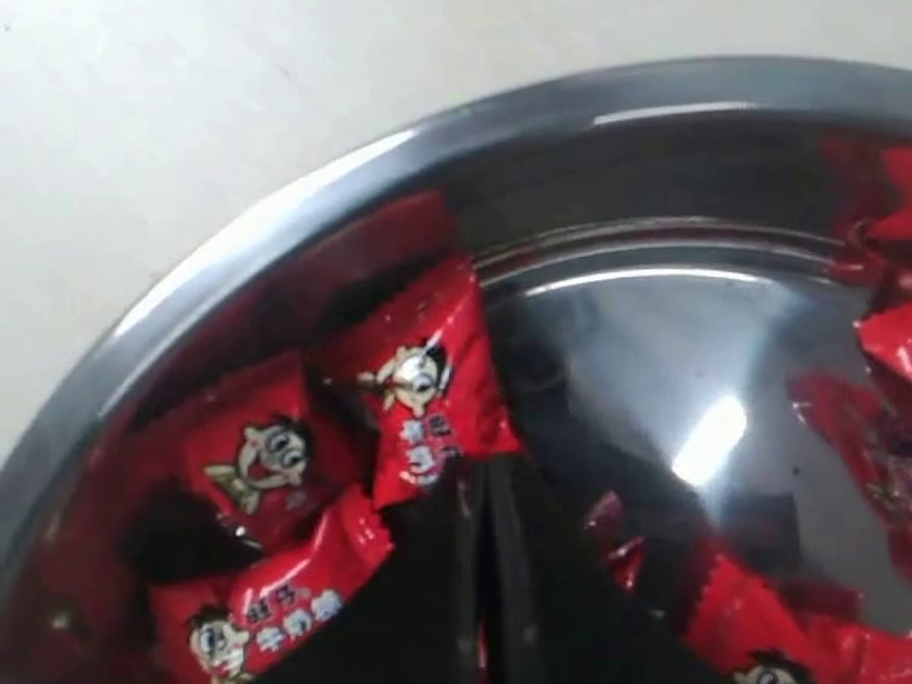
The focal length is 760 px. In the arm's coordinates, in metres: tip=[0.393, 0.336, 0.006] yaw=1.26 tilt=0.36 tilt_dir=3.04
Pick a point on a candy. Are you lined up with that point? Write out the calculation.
Candy: pixel (418, 361)
Where the gripper would land: (496, 483)
Gap right in the picture ~ -0.011 m
Gap up in the picture ~ 0.024 m
Picture right, in the arm's axes = (cos(yaw), sin(yaw)) = (cos(1.26), sin(1.26)) = (0.306, 0.952)
Picture up, in the arm's axes = (-sin(yaw), cos(yaw)) = (-0.952, 0.306)
Move = gap right * picture right + gap up * picture up = -0.011 * (0.306, 0.952) + 0.024 * (-0.952, 0.306) = (-0.026, -0.003) m
Goal = tip + move = (0.393, 0.336) + (-0.026, -0.003) = (0.367, 0.333) m
Distance to move = sqrt((-0.026)**2 + (-0.003)**2) = 0.026 m
Lined up (within 0.02 m)? 0.026 >= 0.02, so no
